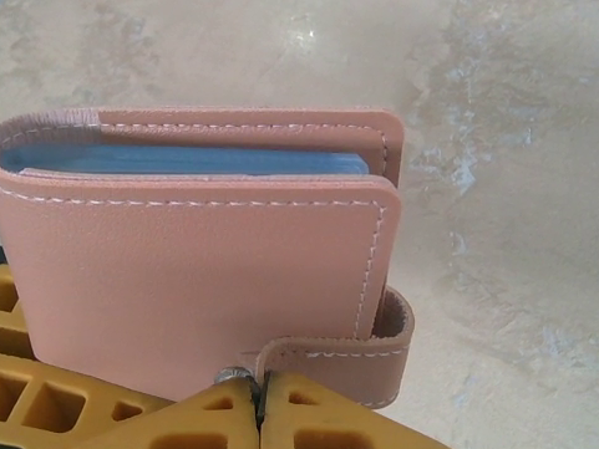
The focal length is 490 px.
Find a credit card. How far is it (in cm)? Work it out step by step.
Location: (97, 158)
Endpoints: (0, 157), (366, 164)
Span in pixels = sqrt((366 - 0)^2 + (164 - 157)^2) = 366 px
Real span ≈ 6.6 cm
Depth = focal length * real span / span in pixels = 490 * 6.6 / 366 = 8.8 cm
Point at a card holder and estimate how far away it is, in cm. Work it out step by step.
Location: (158, 281)
Endpoints: (7, 255), (389, 258)
Span in pixels = sqrt((389 - 7)^2 + (258 - 255)^2) = 382 px
Real span ≈ 6.8 cm
Depth = focal length * real span / span in pixels = 490 * 6.8 / 382 = 8.7 cm
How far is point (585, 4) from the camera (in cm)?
30.6
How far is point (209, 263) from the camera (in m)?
0.08
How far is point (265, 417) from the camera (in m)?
0.07
